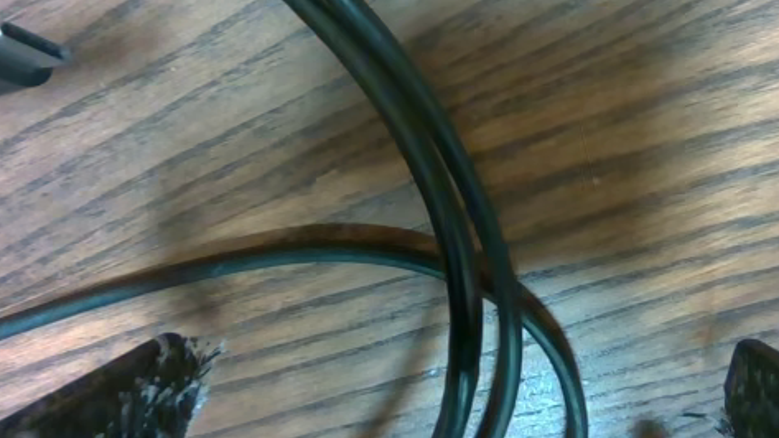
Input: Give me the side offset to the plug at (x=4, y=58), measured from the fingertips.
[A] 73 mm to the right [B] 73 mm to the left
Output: [B]
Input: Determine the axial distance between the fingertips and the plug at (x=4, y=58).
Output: 11 mm
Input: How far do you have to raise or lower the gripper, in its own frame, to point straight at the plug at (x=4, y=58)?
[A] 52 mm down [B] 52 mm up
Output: [B]
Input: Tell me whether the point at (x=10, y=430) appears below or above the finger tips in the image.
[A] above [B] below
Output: [B]
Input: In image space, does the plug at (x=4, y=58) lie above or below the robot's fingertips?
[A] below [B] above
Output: [B]
